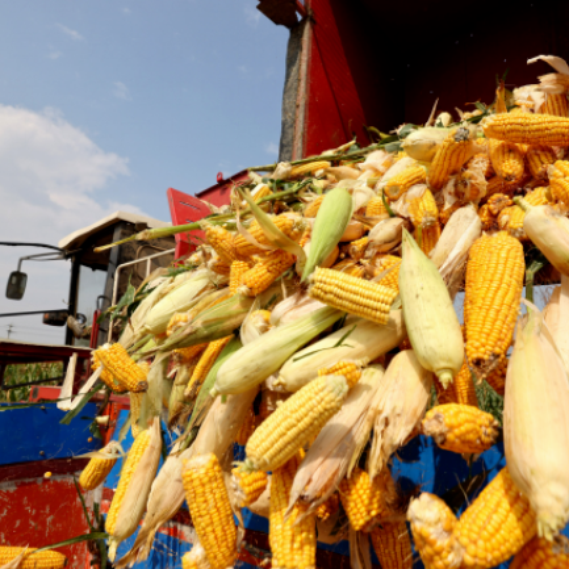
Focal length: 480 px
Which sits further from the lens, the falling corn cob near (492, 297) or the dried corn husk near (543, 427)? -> the falling corn cob
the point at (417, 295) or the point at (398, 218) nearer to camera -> the point at (417, 295)
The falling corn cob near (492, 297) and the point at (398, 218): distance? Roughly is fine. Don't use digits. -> twenty-seven centimetres
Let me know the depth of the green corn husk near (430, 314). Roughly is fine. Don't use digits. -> fifty-nine centimetres
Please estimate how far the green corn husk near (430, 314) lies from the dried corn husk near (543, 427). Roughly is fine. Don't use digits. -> seventeen centimetres
